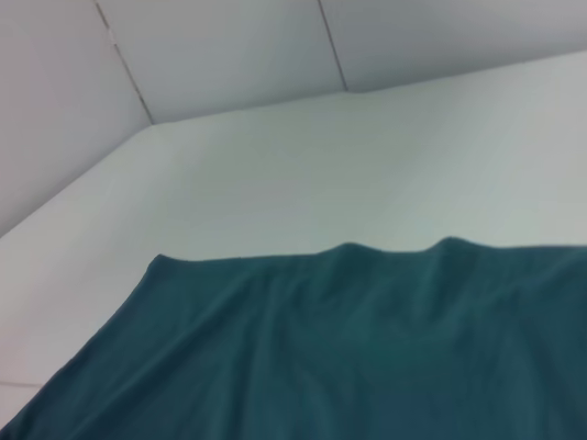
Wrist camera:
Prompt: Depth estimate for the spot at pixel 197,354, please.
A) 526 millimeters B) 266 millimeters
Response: A)

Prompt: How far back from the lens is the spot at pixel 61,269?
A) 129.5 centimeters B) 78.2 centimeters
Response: B)

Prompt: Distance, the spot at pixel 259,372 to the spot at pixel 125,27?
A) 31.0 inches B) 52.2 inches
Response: A)

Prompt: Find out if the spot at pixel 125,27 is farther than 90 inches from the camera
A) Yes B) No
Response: B)

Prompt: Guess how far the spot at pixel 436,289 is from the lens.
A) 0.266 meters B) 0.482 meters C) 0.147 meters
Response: B)

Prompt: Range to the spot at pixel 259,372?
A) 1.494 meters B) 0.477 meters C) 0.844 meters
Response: B)

